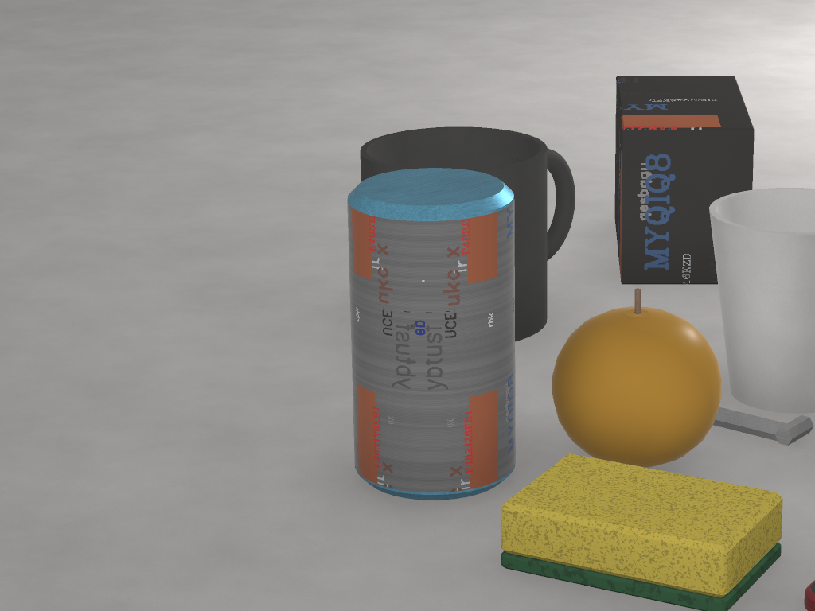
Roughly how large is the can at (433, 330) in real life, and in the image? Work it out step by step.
Physical size ≈ 13.4 cm
Edges: (429, 168), (438, 499)
Size in the image = √((438 − 429)² + (499 − 168)²) = 331 px
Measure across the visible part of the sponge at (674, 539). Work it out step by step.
Physical size ≈ 10.4 cm
Edges: (500, 507), (777, 558)
Size in the image = √((777 − 500)² + (558 − 507)²) = 282 px
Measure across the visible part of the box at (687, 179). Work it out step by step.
Physical size ≈ 7.1 cm
Edges: (615, 179), (752, 180)
Size in the image = √((752 − 615)² + (180 − 179)²) = 137 px
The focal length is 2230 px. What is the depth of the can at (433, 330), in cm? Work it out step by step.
Distance from the camera = focal length × physical size ÷ size in the image = 2230 × 13.4 ÷ 331 = 90.3 cm
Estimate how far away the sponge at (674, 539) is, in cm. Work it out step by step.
Distance from the camera = focal length × physical size ÷ size in the image = 2230 × 10.4 ÷ 282 = 82.2 cm
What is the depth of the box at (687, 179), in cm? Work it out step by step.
Distance from the camera = focal length × physical size ÷ size in the image = 2230 × 7.1 ÷ 137 = 115.6 cm
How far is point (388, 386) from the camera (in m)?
0.879
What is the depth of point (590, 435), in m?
0.900
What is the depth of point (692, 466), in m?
0.921
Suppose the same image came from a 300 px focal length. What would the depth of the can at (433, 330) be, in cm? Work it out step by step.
Distance from the camera = focal length × physical size ÷ size in the image = 300 × 13.4 ÷ 331 = 12.1 cm
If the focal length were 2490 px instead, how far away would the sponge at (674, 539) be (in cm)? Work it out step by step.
Distance from the camera = focal length × physical size ÷ size in the image = 2490 × 10.4 ÷ 282 = 91.8 cm
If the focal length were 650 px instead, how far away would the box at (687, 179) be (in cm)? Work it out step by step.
Distance from the camera = focal length × physical size ÷ size in the image = 650 × 7.1 ÷ 137 = 33.7 cm
